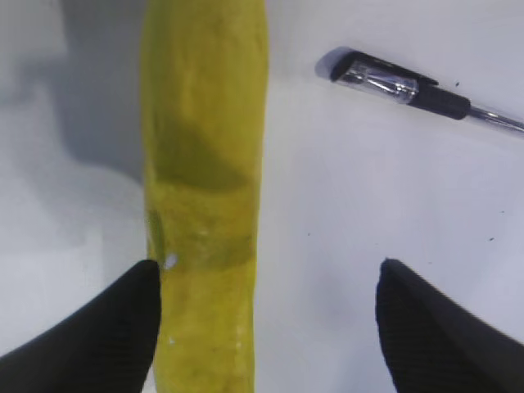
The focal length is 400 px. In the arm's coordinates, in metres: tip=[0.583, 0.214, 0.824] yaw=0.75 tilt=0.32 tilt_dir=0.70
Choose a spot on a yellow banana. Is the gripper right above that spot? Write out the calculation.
Yellow banana: pixel (205, 71)
Going straight down, the gripper lands at: (253, 258)
Gap right in the picture ≈ -0.016 m
Gap up in the picture ≈ 0.062 m
Picture right, in the arm's axes = (cos(yaw), sin(yaw)) = (cos(0.75), sin(0.75)) = (0.732, 0.682)
Picture up, in the arm's axes = (-sin(yaw), cos(yaw)) = (-0.682, 0.732)
Move = gap right × picture right + gap up × picture up = -0.016 × (0.732, 0.682) + 0.062 × (-0.682, 0.732) = (-0.054, 0.034) m
Target = tip + move = (0.583, 0.214) + (-0.054, 0.034) = (0.529, 0.248) m
Length of the move = √((-0.054)² + 0.034²) = 0.064 m
Lined up (within 0.02 m)? 0.064 ≥ 0.02, so no
